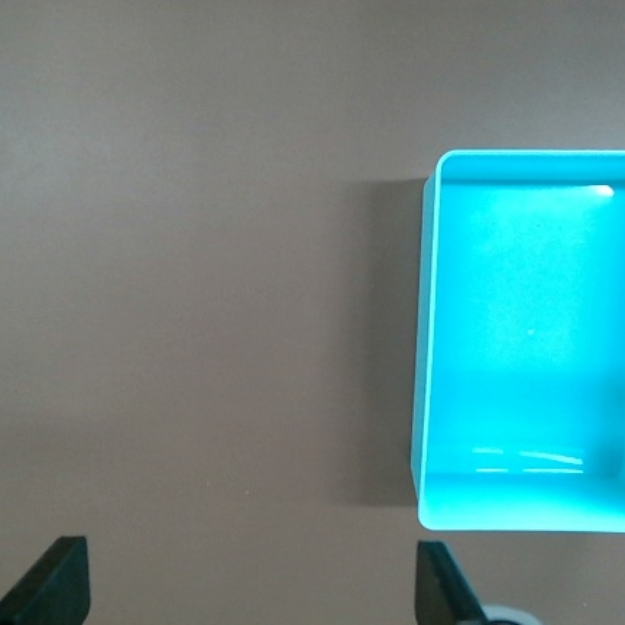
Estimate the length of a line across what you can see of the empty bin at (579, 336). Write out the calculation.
Real size ≈ 32.2 cm
Edge pixels: (570, 532), (588, 150)
Apparent size = √((588 - 570)² + (532 - 150)²) = 382 px
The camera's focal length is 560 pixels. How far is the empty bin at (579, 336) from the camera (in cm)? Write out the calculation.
Distance = focal length · real size / apparent size = 560 · 32.2 / 382 = 47.2 cm
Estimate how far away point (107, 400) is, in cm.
58.5
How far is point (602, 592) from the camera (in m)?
0.607
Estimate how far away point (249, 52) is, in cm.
51.6
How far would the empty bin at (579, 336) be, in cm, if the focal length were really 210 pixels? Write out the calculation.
Distance = focal length · real size / apparent size = 210 · 32.2 / 382 = 17.7 cm
